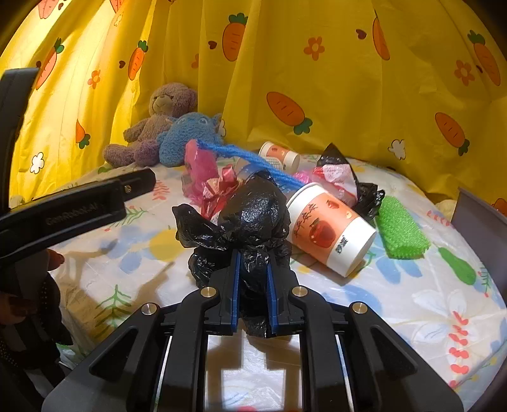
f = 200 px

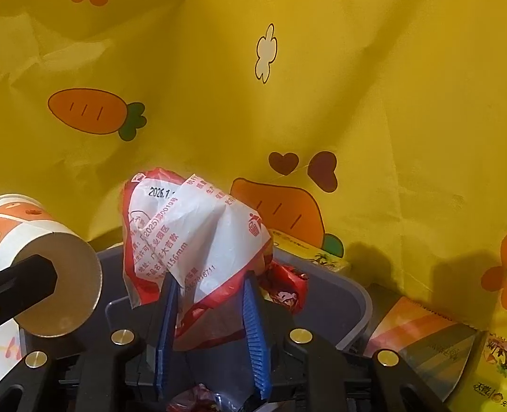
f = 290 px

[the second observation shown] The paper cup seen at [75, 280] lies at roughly 12.0 cm from the camera.
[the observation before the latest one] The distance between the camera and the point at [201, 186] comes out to 28.6 cm.
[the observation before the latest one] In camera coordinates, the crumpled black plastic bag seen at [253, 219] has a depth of 11.5 cm.
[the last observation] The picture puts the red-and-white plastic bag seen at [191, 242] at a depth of 10.8 cm.
